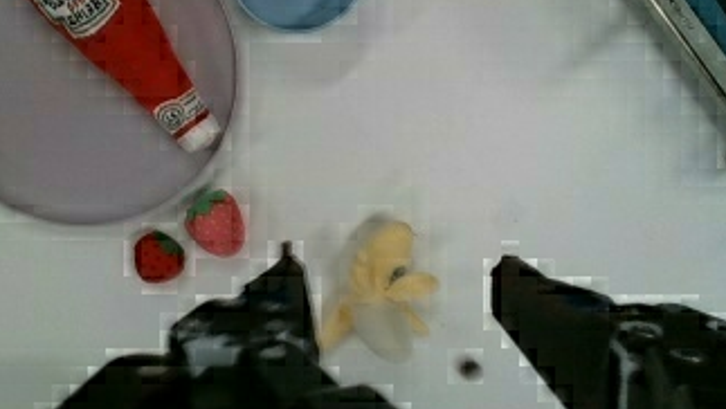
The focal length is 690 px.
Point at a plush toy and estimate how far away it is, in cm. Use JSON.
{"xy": [378, 288], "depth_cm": 57.2}
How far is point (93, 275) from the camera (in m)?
0.57
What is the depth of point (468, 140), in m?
0.58
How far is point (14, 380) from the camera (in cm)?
57.3
